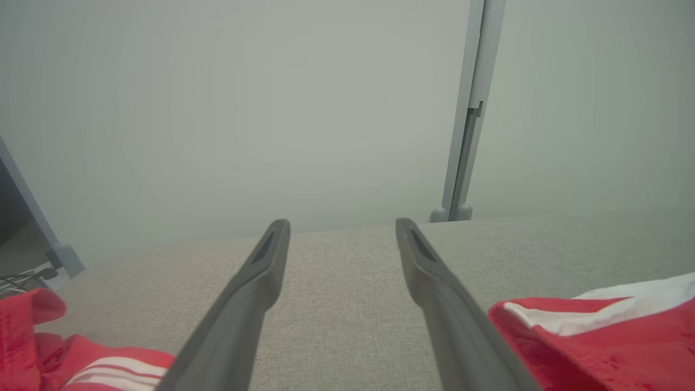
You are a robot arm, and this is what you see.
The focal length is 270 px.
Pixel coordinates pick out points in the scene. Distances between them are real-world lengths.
The vector from pixel (614,67) to pixel (603,109) has a length of 10 cm.
Pixel (296,229) and pixel (187,159) sit about 30 cm from each other.
Along the camera's viewing axis, pixel (603,109) is 63 cm out.
The distance between the lens and pixel (123,246) is 66 cm.
From the look of it, pixel (187,159) is 58 cm from the camera.
Seen from the camera, pixel (296,229) lies at a depth of 69 cm.
